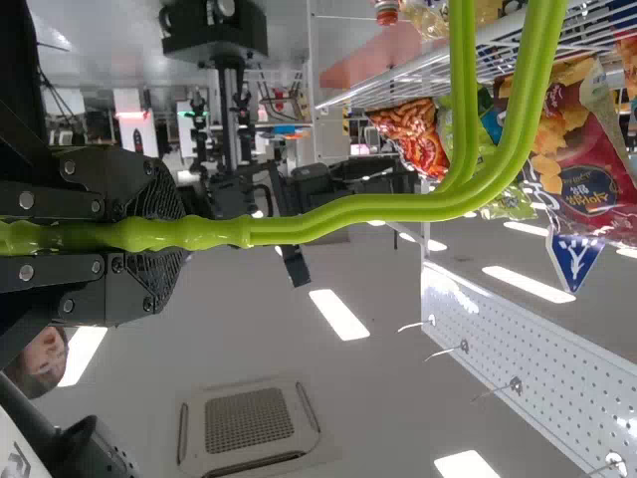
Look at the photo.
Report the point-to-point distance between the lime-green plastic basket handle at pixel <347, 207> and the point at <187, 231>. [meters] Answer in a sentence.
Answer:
The real-world distance between the lime-green plastic basket handle at pixel <347, 207> and the point at <187, 231> is approximately 0.055 m.
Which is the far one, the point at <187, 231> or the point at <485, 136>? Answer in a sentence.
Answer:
Out of the point at <187, 231> and the point at <485, 136>, the one further from the camera is the point at <485, 136>.
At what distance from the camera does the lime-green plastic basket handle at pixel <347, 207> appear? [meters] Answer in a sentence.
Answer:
The lime-green plastic basket handle at pixel <347, 207> appears at a camera distance of 0.138 m.
